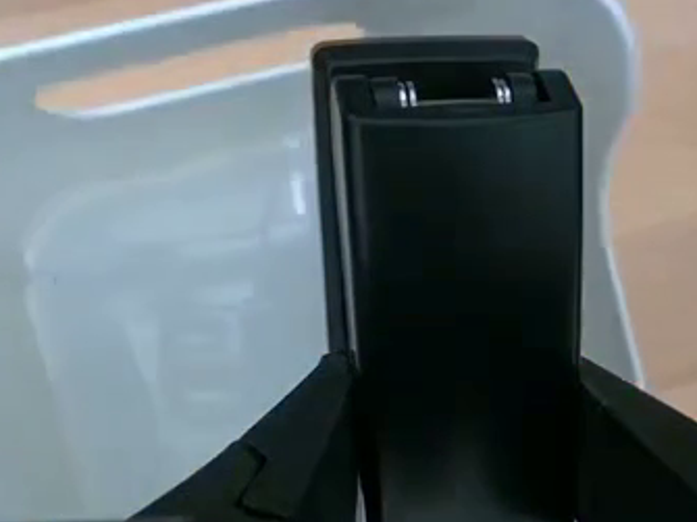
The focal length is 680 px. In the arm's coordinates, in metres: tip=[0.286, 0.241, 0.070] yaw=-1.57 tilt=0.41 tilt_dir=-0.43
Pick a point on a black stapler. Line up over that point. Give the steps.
Black stapler: at (454, 194)
Where the gripper would land: (456, 379)
Offset right in the image ≈ -0.008 m
Offset up in the image ≈ 0.026 m
Image right, in the arm's axes = (cos(yaw), sin(yaw)) = (cos(-1.57), sin(-1.57)) = (0.001, -1.000)
Image up, in the arm's axes = (-sin(yaw), cos(yaw)) = (1.000, 0.001)
Move = offset right × image right + offset up × image up = -0.008 × (0.001, -1.000) + 0.026 × (1.000, 0.001) = (0.026, 0.008) m
Goal = tip + move = (0.286, 0.241) + (0.026, 0.008) = (0.312, 0.249) m
Length of the move = √(0.026² + 0.008²) = 0.027 m
Lined up already (within 0.02 m)? 0.027 ≥ 0.02, so no
